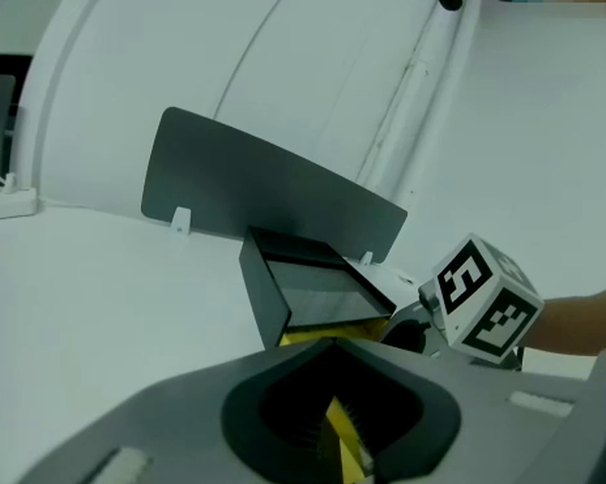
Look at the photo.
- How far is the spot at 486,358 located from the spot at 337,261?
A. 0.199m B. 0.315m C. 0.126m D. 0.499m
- B
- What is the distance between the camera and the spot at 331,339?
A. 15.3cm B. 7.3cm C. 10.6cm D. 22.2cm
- C
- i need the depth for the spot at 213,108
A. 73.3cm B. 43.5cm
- B
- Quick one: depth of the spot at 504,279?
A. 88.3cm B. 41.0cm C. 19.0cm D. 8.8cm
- D
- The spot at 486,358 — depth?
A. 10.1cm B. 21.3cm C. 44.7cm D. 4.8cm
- A
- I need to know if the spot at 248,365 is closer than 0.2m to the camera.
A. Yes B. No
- A
